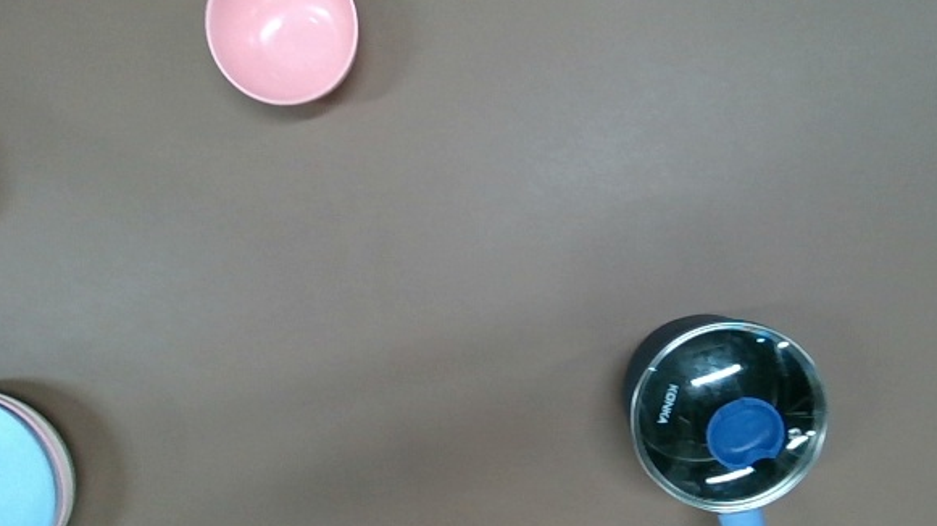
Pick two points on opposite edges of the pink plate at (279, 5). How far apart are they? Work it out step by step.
True span ≈ 13.3 cm
Edge pixels: (205, 25), (357, 25)
Span in pixels = 357 - 205 = 152 px
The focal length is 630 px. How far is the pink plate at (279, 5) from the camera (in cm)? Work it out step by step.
Depth = focal length * true span / span in pixels = 630 * 13.3 / 152 = 55.1 cm
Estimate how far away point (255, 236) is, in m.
0.625
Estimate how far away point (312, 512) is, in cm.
65.5
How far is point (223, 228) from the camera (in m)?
0.625
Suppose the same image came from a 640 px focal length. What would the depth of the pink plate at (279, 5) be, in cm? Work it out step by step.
Depth = focal length * true span / span in pixels = 640 * 13.3 / 152 = 56.0 cm
